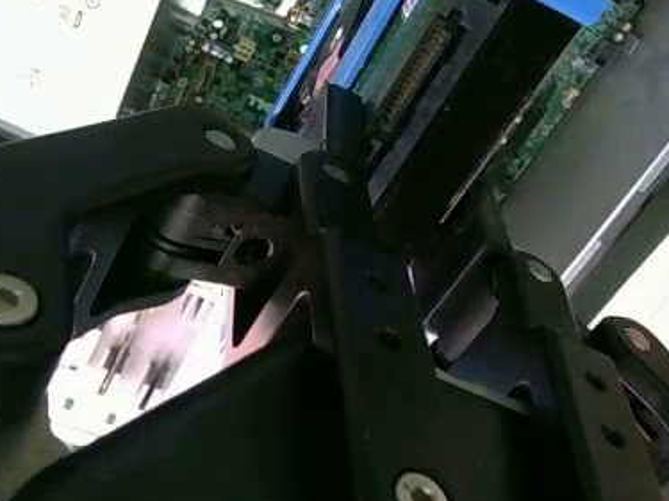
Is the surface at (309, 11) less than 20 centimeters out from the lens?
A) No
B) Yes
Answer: A)
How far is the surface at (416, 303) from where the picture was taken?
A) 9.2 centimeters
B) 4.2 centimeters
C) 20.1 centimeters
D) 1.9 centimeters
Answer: A)
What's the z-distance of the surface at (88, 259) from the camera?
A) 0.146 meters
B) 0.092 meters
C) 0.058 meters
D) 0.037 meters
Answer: B)
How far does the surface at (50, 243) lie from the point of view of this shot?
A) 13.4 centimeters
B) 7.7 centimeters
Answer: B)
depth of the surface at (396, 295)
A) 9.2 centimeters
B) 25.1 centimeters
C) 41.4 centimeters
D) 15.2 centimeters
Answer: A)
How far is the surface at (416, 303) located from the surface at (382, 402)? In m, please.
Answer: 0.020 meters
